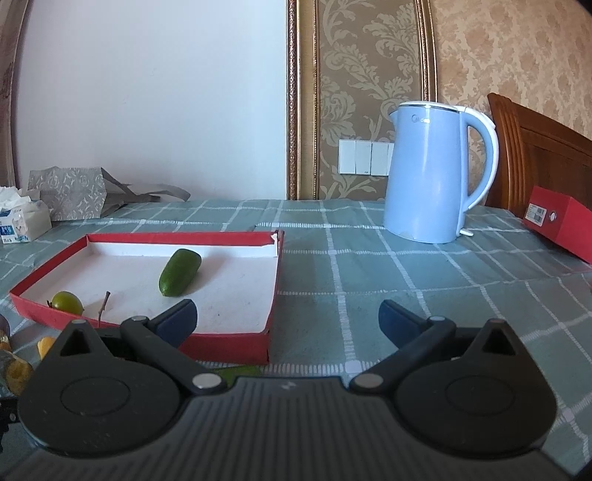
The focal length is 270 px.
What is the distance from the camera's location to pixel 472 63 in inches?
23.65

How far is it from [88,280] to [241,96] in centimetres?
63.5

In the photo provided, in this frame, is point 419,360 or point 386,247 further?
point 386,247

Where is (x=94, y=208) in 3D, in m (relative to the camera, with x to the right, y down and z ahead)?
(-0.436, -0.057, 0.511)

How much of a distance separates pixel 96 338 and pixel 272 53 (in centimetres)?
81.4

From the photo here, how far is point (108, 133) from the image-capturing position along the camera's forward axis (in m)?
0.75

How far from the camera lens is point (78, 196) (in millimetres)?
509

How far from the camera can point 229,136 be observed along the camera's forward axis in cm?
75.6

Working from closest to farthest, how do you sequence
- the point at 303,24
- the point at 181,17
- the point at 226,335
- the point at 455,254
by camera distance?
the point at 226,335
the point at 455,254
the point at 303,24
the point at 181,17

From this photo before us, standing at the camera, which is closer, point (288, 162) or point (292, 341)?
point (292, 341)

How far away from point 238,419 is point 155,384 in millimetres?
22

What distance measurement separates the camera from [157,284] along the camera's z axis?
29.4 centimetres

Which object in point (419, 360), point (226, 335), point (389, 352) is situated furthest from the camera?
point (389, 352)

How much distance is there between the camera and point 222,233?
358 millimetres

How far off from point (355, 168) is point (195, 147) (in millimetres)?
466

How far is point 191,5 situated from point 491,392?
1.00 meters

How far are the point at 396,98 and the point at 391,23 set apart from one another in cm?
22.9

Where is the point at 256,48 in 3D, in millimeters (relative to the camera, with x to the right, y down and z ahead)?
(-89, -534, 662)

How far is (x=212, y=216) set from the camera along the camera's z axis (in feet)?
1.77

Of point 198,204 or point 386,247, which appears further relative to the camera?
point 198,204

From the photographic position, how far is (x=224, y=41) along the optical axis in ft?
2.14

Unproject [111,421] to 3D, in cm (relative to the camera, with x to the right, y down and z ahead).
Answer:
(-3.4, 3.7, 3.6)

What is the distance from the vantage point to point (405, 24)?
543 mm
